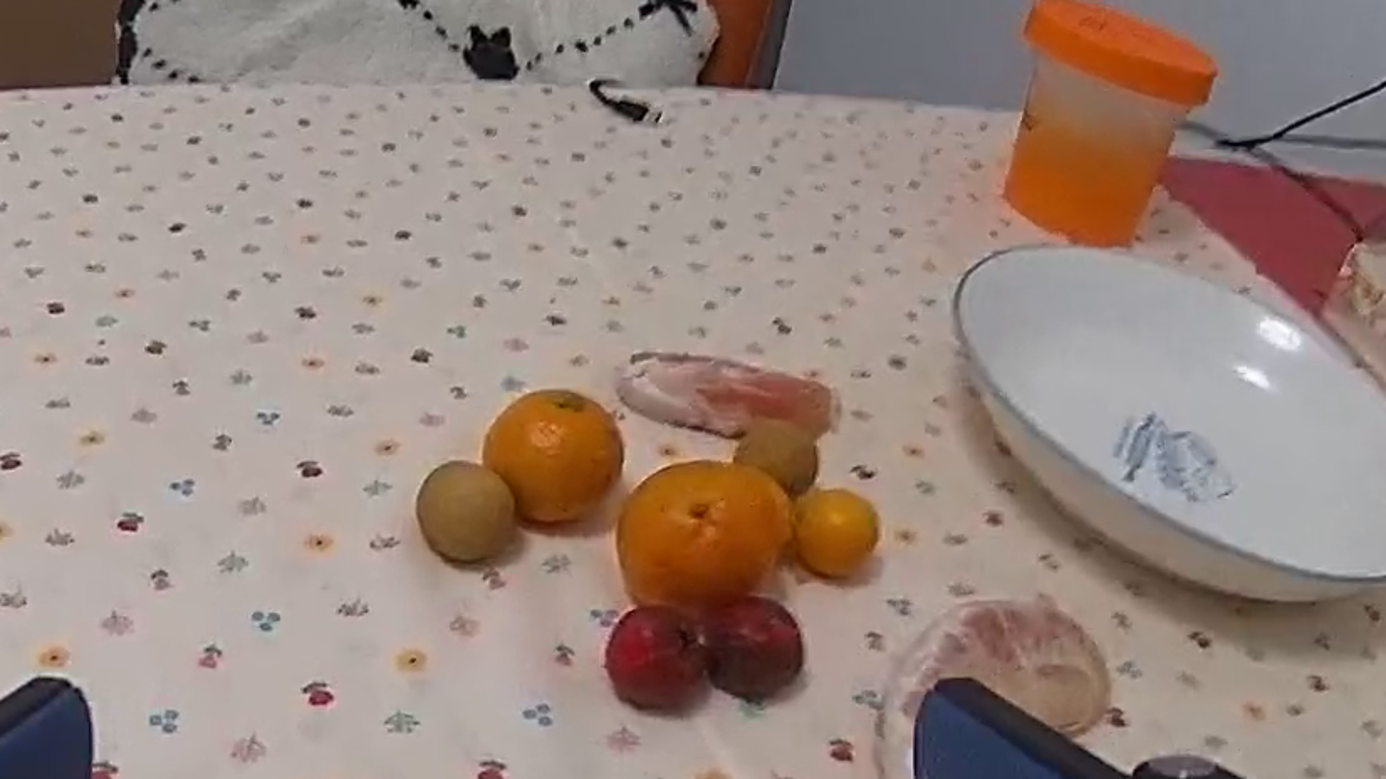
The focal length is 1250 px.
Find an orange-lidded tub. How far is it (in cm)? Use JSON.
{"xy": [1113, 86], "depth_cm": 54.0}
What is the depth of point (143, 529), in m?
0.332
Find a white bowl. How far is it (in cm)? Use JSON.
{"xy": [1188, 418], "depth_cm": 44.3}
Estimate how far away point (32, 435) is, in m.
0.358
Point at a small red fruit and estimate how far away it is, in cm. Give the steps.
Pixel: (656, 662)
Endpoints: (604, 658), (707, 658)
Apparent size = 707 - 604 = 103 px
Physical size ≈ 2.5 cm
Distance = focal length · physical size / apparent size = 1250 · 2.5 / 103 = 30.3 cm
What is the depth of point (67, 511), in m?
0.333
